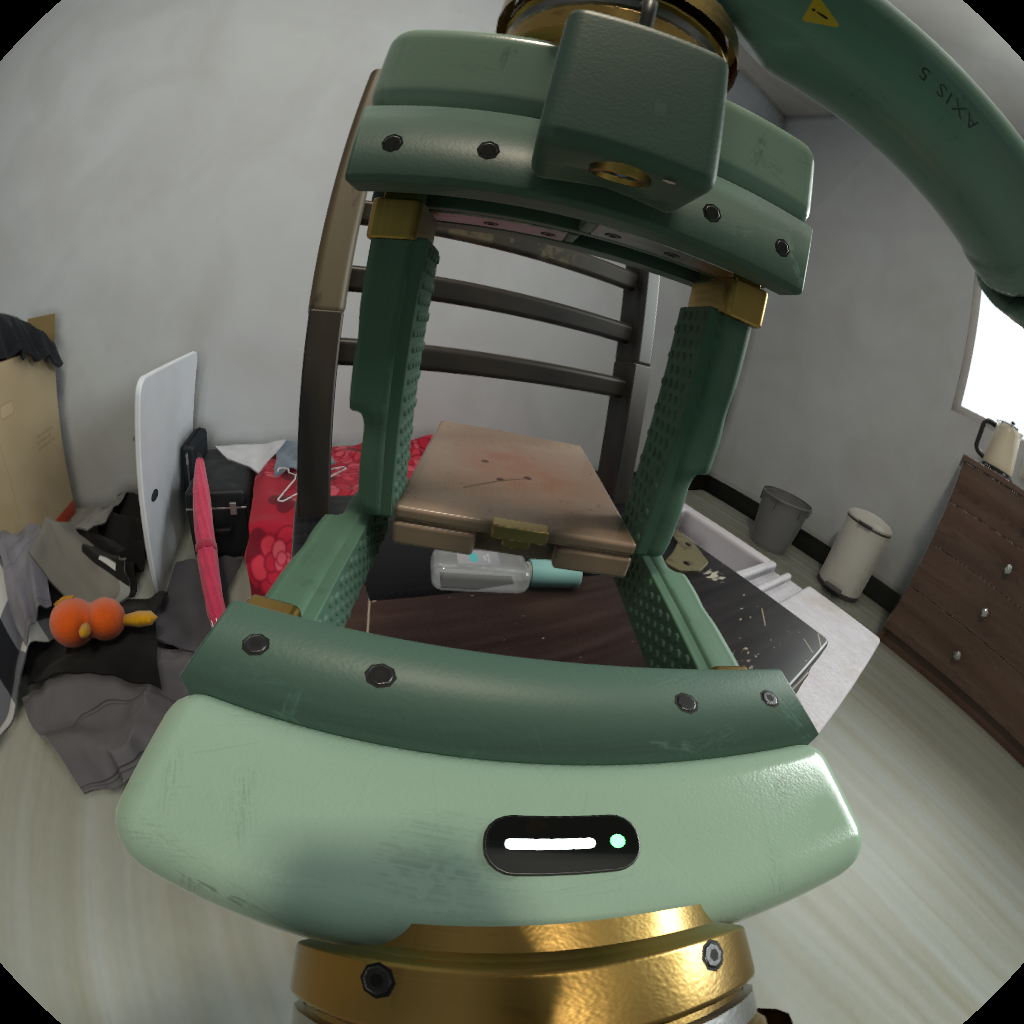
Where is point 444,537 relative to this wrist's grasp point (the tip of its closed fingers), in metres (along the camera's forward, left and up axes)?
(-0.037, 0.017, -0.001)

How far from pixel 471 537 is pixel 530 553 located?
1.9 cm

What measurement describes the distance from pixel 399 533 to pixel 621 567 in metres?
0.067

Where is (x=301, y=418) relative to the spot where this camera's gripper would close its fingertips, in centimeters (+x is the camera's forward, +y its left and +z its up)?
(16.8, 18.2, 8.8)

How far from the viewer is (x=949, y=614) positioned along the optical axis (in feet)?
2.805

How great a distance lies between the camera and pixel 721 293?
0.287 ft

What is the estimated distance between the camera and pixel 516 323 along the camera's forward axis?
1.381m

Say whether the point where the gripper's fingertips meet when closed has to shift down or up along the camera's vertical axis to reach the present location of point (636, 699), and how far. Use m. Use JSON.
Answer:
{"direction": "down", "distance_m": 0.025}

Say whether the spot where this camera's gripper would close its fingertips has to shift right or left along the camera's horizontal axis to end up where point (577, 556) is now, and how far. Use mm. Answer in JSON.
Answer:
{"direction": "right", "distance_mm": 21}

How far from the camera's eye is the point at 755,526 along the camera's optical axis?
1774 mm

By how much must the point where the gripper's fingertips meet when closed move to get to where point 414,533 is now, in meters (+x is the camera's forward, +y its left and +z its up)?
(-0.037, 0.026, 0.000)

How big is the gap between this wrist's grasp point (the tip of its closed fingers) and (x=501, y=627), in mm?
139

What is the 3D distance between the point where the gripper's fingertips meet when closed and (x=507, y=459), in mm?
29

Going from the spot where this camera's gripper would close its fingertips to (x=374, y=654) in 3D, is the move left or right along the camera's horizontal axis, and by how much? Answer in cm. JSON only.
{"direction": "left", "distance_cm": 1.9}

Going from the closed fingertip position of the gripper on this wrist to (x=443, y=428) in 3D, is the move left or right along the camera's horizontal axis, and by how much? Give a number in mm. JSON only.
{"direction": "left", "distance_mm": 30}

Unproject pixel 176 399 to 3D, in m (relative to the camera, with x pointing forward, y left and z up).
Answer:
(0.783, 0.863, 0.289)

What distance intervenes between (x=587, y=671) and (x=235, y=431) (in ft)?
4.587

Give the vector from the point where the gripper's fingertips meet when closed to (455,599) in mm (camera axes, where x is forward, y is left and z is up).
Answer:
(136, 38, -57)

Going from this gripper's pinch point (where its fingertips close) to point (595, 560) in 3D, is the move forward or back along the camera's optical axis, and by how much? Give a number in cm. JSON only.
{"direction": "back", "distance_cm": 3.2}

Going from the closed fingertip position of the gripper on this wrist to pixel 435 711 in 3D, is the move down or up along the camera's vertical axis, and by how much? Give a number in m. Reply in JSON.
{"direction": "down", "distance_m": 0.022}
